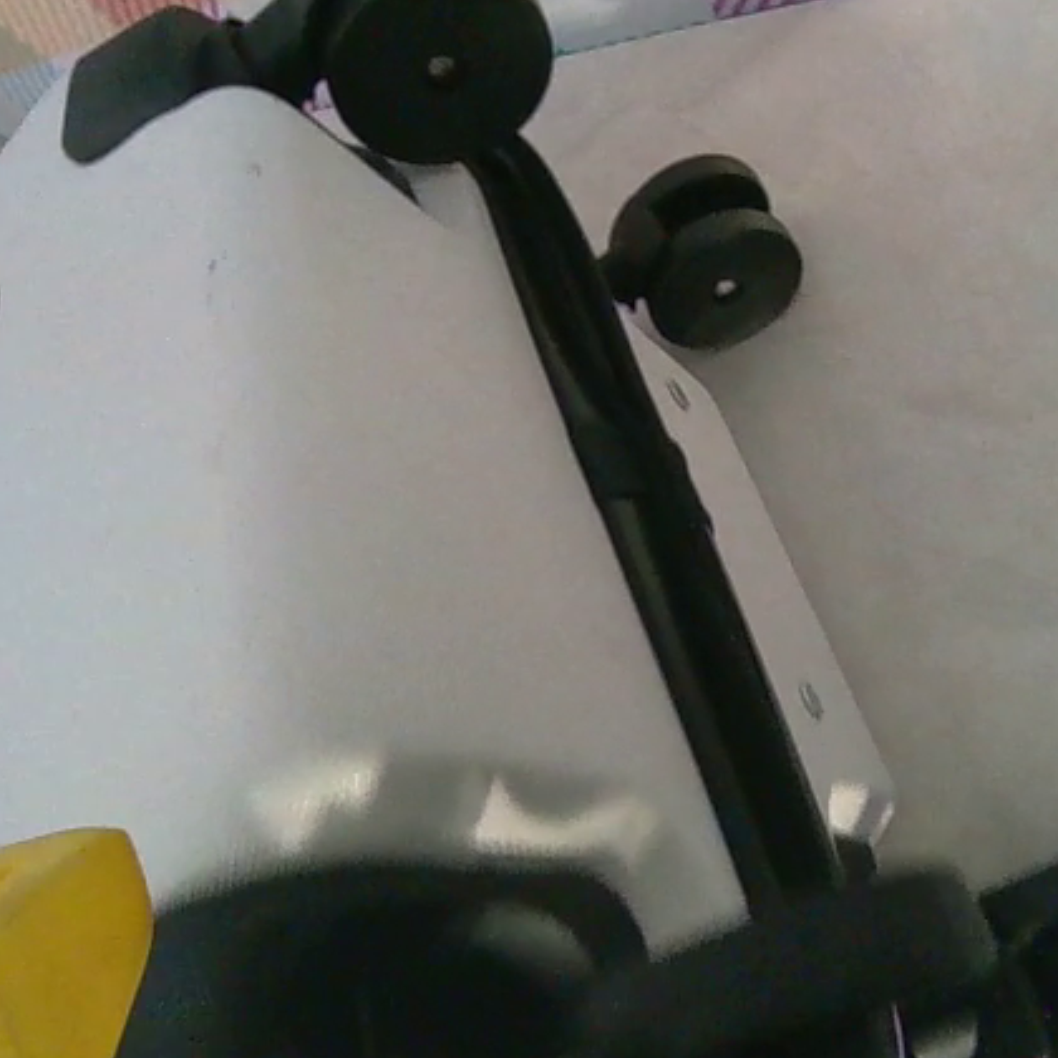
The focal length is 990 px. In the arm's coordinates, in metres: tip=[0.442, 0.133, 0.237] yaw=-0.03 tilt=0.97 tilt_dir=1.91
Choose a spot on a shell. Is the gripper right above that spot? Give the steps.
Shell: pixel (202, 552)
Going straight down, the gripper lands at: (1007, 921)
Gap right in the image ≈ -0.067 m
Gap up in the image ≈ 0.045 m
Image right, in the arm's axes = (cos(yaw), sin(yaw)) = (cos(-0.03), sin(-0.03)) = (1.000, -0.030)
Image up, in the arm's axes = (-sin(yaw), cos(yaw)) = (0.030, 1.000)
Move = gap right · image right + gap up · image up = -0.067 · (1.000, -0.030) + 0.045 · (0.030, 1.000) = (-0.066, 0.047) m
New position = tip + move = (0.442, 0.133) + (-0.066, 0.047) = (0.376, 0.180) m
Distance to move = √((-0.066)² + 0.047²) = 0.081 m
Lined up (within 0.02 m)? 0.081 ≥ 0.02, so no
